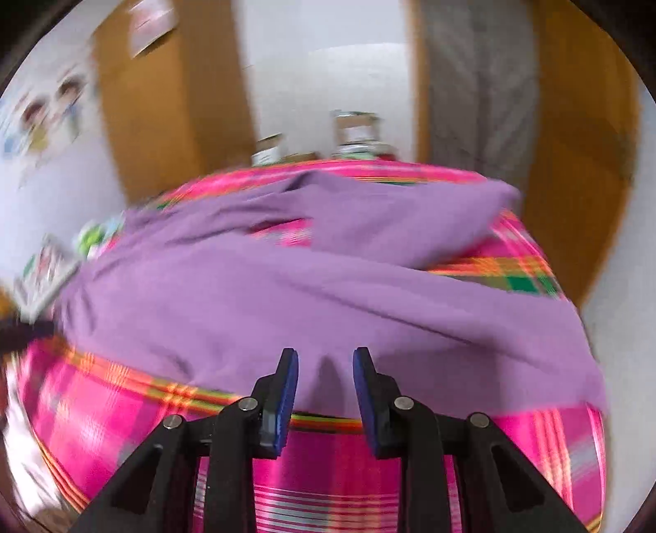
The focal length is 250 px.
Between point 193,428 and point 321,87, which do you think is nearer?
point 193,428

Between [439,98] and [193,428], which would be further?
[439,98]

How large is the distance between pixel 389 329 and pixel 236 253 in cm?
17.7

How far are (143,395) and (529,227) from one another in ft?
6.117

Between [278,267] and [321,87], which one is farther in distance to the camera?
[321,87]

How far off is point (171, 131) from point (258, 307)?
1218 mm

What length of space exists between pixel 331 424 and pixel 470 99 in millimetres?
1765

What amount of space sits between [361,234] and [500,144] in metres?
1.679

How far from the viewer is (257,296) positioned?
0.700ft

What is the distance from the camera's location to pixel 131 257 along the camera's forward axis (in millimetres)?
301

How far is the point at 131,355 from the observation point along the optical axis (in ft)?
0.569

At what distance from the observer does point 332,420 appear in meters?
0.131

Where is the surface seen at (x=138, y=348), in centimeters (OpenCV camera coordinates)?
(-17.9, 7.2, 17.9)

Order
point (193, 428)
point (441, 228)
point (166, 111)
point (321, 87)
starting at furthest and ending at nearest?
point (321, 87) > point (166, 111) > point (441, 228) > point (193, 428)

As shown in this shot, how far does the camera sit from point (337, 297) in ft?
0.649

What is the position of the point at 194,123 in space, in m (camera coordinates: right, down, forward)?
(-0.608, -0.677, 0.919)

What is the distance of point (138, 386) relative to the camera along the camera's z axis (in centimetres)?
15.0

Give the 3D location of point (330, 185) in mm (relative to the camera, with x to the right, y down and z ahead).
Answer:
(4, -111, 336)

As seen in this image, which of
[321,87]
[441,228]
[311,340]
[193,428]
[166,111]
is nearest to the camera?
[193,428]

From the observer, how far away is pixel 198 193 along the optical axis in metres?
0.509

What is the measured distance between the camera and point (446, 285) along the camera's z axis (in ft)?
0.597

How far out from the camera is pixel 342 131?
3.854ft

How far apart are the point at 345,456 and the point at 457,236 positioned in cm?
18.9
